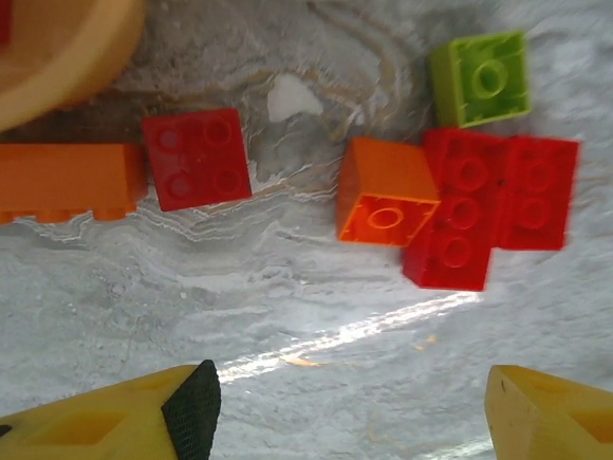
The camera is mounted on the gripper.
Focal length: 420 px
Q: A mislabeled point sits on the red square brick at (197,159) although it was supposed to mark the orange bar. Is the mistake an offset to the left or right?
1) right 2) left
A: 1)
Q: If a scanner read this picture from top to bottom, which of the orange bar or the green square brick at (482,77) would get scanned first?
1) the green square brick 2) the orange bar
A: 1)
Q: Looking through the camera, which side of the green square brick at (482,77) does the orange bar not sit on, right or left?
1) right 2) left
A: 1)
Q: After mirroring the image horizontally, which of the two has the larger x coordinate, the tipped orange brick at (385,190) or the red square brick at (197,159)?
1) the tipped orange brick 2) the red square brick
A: 2)
